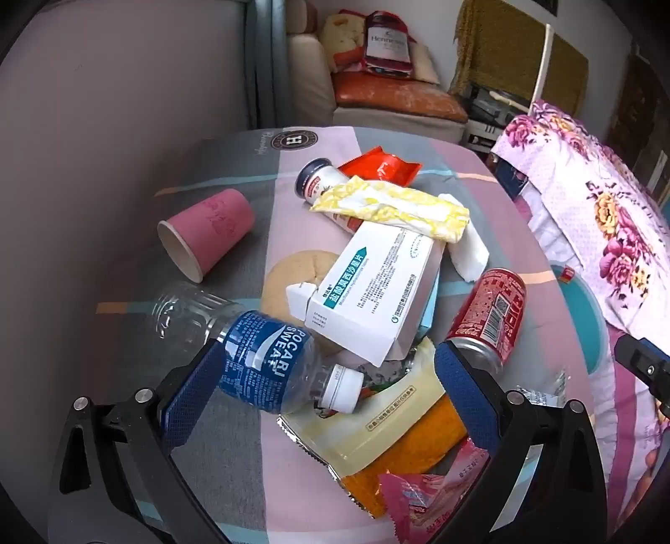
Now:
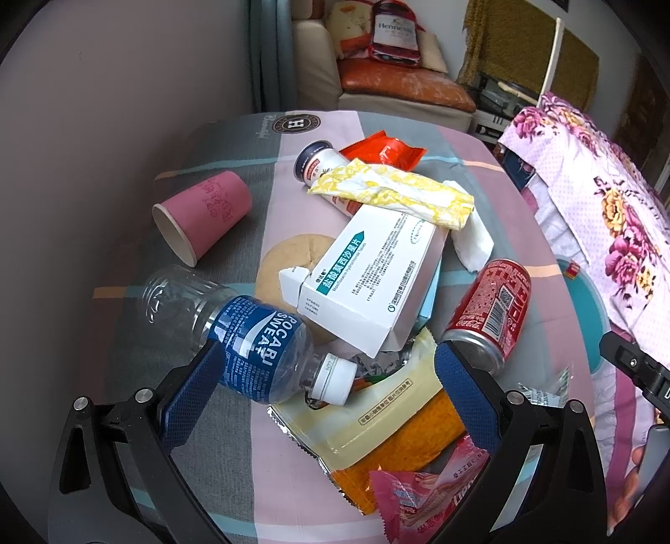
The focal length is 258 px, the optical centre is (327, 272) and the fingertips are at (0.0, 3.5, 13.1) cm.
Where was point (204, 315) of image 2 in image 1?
[215, 331]
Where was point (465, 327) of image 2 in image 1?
[464, 334]
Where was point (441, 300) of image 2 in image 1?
[441, 310]
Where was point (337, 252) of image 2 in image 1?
[341, 268]
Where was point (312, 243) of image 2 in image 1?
[316, 259]
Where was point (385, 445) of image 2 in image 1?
[391, 451]
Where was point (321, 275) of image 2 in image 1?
[327, 290]
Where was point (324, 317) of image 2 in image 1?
[331, 330]
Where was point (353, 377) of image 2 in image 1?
[360, 386]
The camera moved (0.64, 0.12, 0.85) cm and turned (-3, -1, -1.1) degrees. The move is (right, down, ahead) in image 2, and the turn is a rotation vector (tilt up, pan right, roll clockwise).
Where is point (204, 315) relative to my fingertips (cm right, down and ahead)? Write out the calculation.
In image 1: (215, 331)
Lens distortion: too large to triangulate
Depth: about 14.5 cm
Right of the camera: about -7.6 cm
Down from the camera: about 2.7 cm
From the fingertips = (right, down, depth) - fingertips = (-7.6, 2.7, 14.5) - (0.0, 3.5, 13.1) = (-7.6, -0.8, 1.4) cm
Between the fingers? no
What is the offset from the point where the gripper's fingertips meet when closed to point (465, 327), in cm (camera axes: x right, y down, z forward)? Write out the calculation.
In image 1: (464, 334)
Lens distortion: too large to triangulate
Depth: about 15.7 cm
Right of the camera: about 9.5 cm
Down from the camera: about 3.8 cm
From the fingertips = (right, down, depth) - fingertips = (9.5, 3.8, 15.7) - (0.0, 3.5, 13.1) = (9.5, 0.3, 2.6) cm
Between the fingers? no
